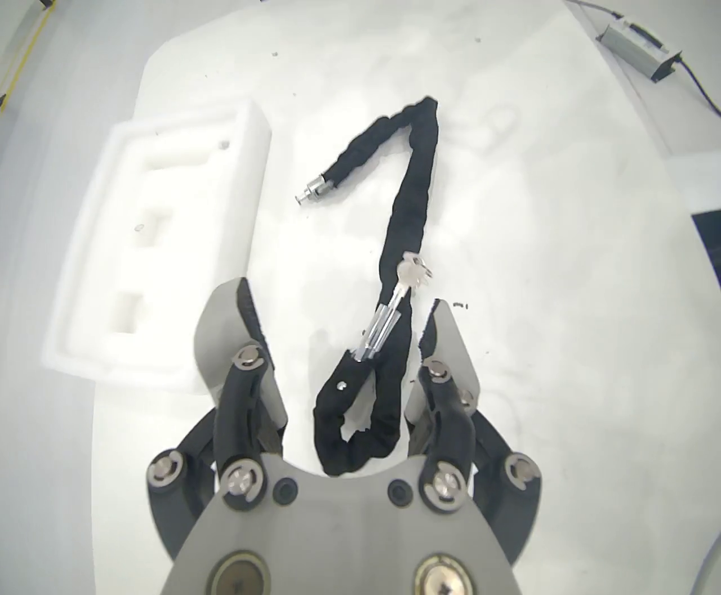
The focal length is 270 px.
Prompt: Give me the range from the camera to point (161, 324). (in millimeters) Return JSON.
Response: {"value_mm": 242}

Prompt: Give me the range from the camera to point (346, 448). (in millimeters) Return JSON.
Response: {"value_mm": 198}

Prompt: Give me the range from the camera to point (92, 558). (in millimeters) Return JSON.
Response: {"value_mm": 240}

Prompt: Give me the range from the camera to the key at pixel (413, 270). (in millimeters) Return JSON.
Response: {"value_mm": 221}

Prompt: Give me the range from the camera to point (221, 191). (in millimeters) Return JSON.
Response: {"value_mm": 257}

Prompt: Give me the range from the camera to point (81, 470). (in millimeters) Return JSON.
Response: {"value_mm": 271}

